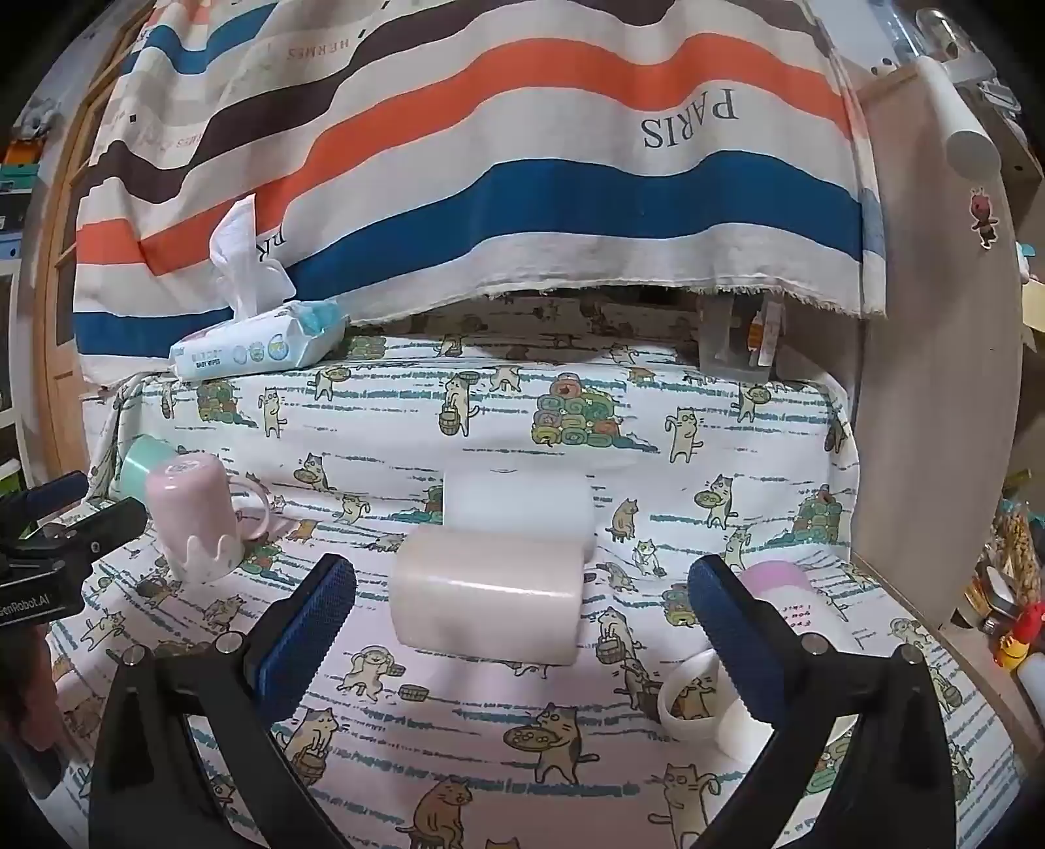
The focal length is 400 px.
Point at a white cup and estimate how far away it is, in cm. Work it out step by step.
Location: (520, 503)
Edge pixels: (444, 483), (595, 518)
Apparent span = sqrt((595 - 444)^2 + (518 - 483)^2) = 155 px
True span: about 11.3 cm
Depth = focal length * true span / apparent span = 400 * 11.3 / 155 = 29.2 cm
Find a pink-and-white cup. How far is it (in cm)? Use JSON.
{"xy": [742, 731], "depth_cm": 11.8}
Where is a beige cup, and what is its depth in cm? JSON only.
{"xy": [487, 595], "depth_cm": 19.5}
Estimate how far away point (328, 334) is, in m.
0.382
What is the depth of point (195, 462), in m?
0.258
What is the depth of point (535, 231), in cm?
28.0
